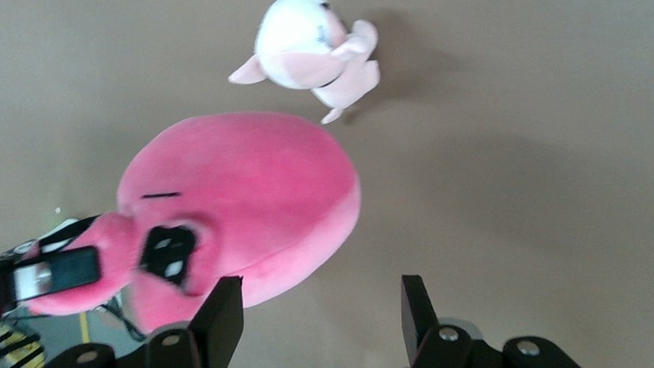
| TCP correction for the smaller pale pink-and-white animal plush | left 0.03 metres, up 0.12 metres |
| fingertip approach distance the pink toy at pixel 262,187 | 0.11 metres |
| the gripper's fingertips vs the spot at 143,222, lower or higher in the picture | lower |
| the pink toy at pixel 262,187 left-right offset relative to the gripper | left 0.04 metres |
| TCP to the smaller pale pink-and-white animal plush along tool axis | 0.29 metres |
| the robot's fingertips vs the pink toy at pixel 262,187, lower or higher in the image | lower |
